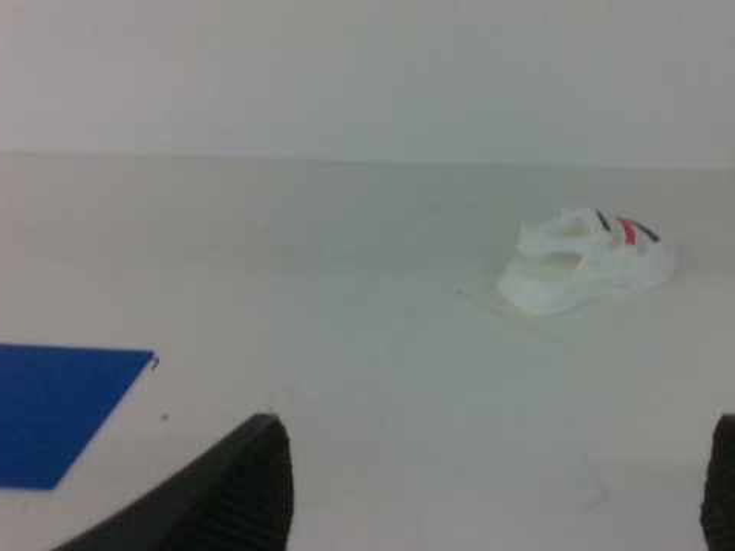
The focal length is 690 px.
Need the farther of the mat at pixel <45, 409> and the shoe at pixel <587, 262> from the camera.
The shoe
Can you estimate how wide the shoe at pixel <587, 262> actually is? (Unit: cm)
Approximately 6.0 centimetres
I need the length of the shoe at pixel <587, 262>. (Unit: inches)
Approximately 4.2 inches
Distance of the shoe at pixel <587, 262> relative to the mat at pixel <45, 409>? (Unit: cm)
Approximately 30.8 centimetres
